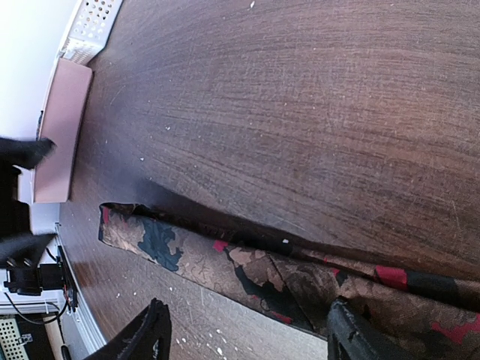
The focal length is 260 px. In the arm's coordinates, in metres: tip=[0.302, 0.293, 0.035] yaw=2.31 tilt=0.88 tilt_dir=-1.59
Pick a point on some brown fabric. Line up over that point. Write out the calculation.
Brown fabric: pixel (290, 283)
Where the gripper would land: (268, 305)
Gap right in the image ≈ 0.011 m
Gap up in the image ≈ 0.012 m
Image right, in the arm's axes = (cos(yaw), sin(yaw)) = (cos(2.31), sin(2.31)) = (-0.674, 0.739)
Image up, in the arm's axes = (-sin(yaw), cos(yaw)) = (-0.739, -0.674)
Move = gap right × image right + gap up × image up = 0.011 × (-0.674, 0.739) + 0.012 × (-0.739, -0.674) = (-0.016, 0.000) m
Target = tip + move = (0.302, 0.293) + (-0.016, 0.000) = (0.286, 0.293) m
Length of the move = √((-0.016)² + 0.000²) = 0.016 m
Lined up to begin with (within 0.02 m)? 0.016 < 0.02, so yes
